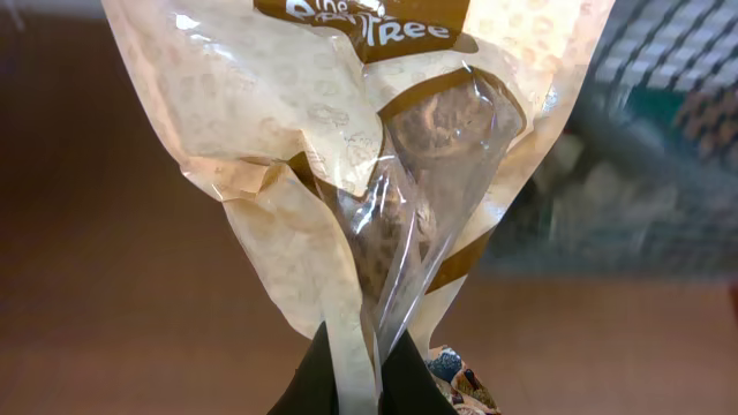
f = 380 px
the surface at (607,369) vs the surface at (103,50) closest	The surface at (607,369).
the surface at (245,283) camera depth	37.9cm.
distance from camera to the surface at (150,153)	43.1cm.
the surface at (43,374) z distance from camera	32.0cm.
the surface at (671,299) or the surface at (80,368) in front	The surface at (80,368).
